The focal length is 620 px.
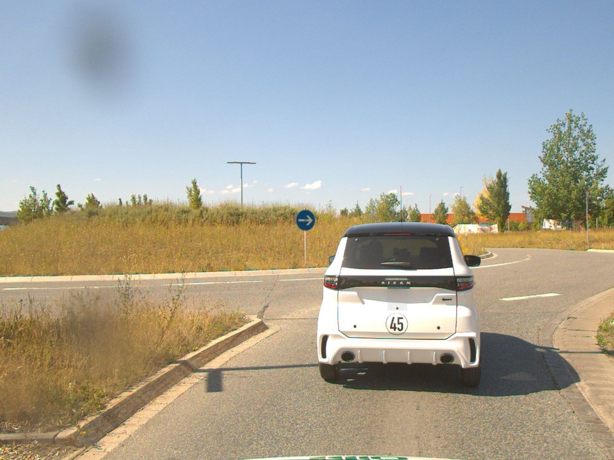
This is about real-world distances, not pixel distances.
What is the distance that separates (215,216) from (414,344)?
738 inches

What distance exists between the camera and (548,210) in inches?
2135

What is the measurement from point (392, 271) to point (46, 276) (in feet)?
42.1

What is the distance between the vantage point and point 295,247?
770 inches

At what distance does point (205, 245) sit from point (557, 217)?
144 feet

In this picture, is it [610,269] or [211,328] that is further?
[610,269]

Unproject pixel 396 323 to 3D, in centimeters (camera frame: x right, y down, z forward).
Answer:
(77, 77, 533)

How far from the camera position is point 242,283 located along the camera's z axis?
14.2 metres

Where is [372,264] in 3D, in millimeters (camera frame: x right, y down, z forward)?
(580, 292, 5478)

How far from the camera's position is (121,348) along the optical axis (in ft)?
19.7

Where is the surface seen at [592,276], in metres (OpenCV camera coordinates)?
(6.79, 1.06, 14.53)

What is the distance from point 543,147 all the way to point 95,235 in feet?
150

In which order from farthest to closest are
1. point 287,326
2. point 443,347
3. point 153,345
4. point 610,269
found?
1. point 610,269
2. point 287,326
3. point 153,345
4. point 443,347

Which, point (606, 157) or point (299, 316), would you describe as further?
point (606, 157)

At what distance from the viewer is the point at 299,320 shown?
9.09 meters

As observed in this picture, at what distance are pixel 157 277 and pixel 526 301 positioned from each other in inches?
357

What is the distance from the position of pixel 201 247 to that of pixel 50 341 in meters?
13.5

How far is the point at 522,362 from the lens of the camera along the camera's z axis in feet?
21.7

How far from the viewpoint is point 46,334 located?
598cm

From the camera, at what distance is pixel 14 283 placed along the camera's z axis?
50.2 ft

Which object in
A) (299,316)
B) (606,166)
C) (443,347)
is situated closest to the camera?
(443,347)

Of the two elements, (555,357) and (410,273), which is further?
(555,357)

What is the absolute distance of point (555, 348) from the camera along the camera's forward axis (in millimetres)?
7188
